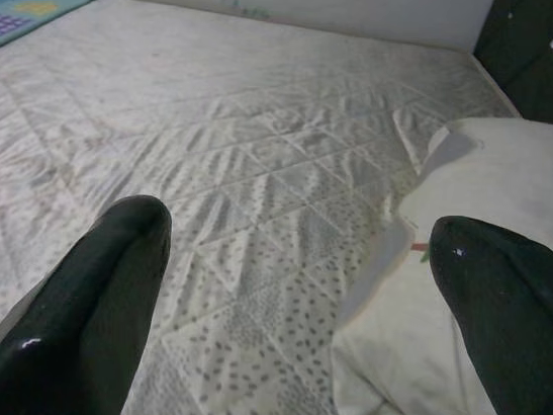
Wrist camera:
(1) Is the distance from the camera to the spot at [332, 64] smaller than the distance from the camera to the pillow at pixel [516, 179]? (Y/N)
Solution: N
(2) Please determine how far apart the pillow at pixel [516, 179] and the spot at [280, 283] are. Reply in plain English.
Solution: roughly 29.2 centimeters
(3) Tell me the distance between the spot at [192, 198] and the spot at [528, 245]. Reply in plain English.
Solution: Estimated: 55.3 centimeters.
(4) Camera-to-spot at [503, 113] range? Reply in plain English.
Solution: 97.5 centimeters or so.
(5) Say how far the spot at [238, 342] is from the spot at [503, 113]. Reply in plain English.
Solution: Roughly 87.6 centimeters.
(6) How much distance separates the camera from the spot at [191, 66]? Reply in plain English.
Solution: Its depth is about 97.1 centimeters.
